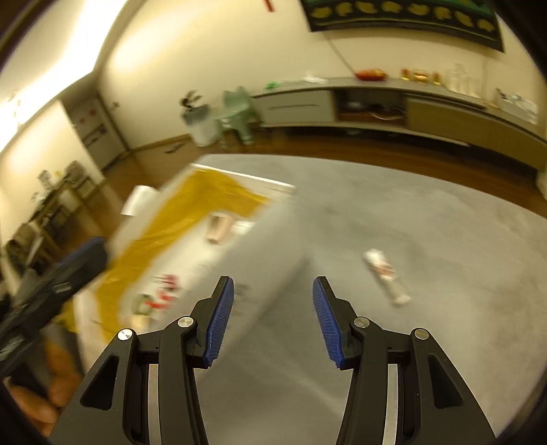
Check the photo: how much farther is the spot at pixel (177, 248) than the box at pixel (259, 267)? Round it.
16 cm
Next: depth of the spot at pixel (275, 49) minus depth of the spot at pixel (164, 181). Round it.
-64 cm
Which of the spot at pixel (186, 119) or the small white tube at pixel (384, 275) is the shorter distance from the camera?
The small white tube at pixel (384, 275)
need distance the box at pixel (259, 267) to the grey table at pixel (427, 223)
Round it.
26 cm
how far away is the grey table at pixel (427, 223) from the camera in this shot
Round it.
26 cm
